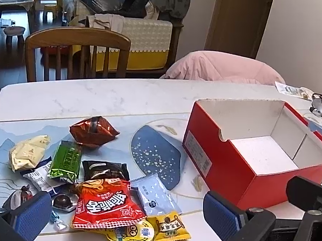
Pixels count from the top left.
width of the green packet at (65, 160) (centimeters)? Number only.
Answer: 4.9
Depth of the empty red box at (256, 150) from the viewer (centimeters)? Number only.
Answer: 58.8
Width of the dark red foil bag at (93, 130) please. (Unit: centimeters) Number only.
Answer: 7.2
